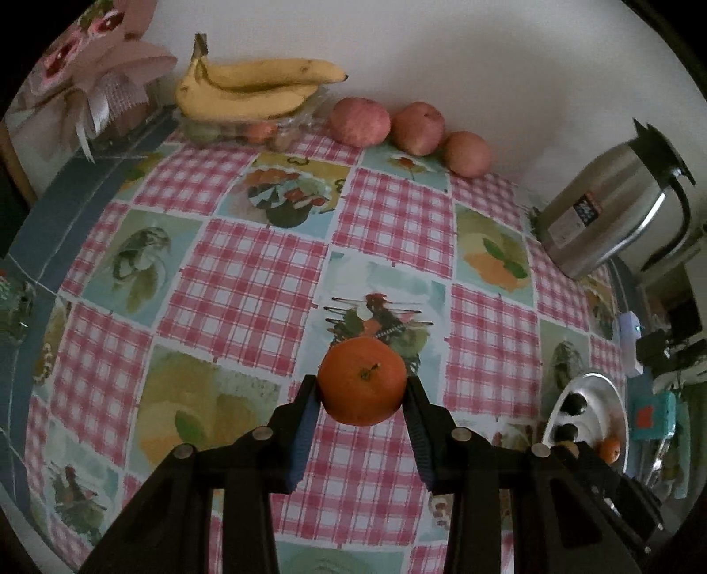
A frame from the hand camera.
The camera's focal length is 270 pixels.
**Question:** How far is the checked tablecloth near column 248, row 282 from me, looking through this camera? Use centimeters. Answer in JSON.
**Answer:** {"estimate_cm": 21.4}

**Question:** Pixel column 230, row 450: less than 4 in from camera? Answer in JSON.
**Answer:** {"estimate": true}

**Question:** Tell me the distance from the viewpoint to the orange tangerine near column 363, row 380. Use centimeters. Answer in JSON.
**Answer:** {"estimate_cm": 10.2}

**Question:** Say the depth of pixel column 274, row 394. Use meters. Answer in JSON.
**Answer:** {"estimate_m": 0.187}

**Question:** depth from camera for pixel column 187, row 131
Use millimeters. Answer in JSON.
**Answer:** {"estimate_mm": 240}

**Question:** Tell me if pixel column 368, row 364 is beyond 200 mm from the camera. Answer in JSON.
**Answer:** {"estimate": false}

